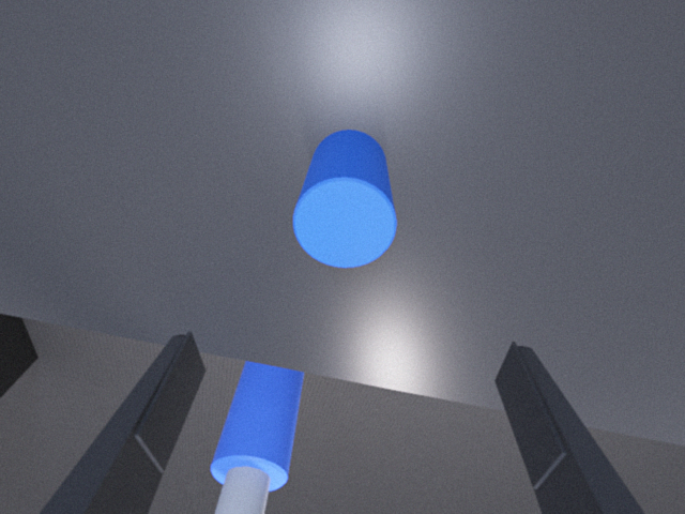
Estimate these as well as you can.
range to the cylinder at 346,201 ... 14 centimeters
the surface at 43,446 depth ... 201 centimeters
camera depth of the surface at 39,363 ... 155 centimeters
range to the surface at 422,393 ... 33 centimeters
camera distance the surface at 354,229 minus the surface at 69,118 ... -5 centimeters
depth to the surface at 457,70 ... 17 centimeters
